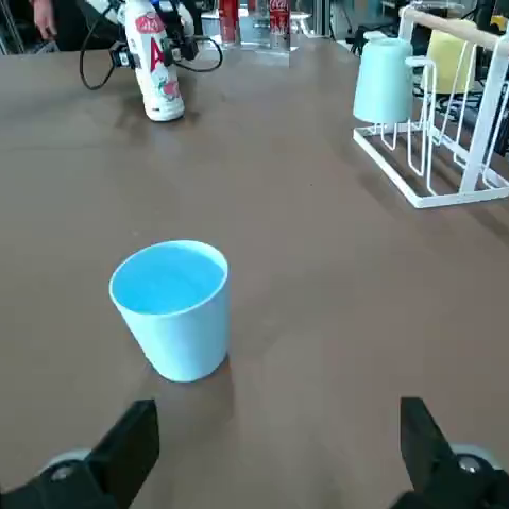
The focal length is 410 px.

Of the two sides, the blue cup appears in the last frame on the right.
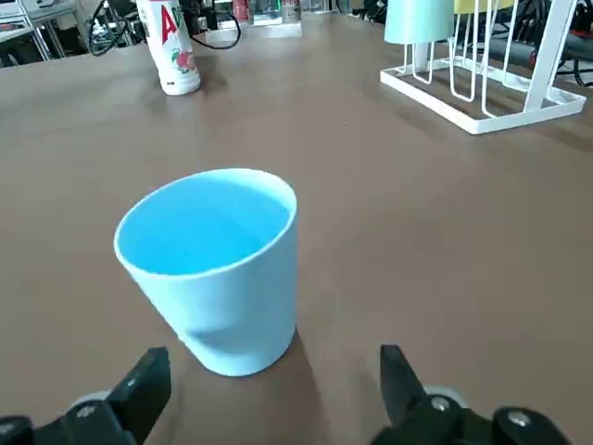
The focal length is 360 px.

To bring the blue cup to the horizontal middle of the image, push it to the right.
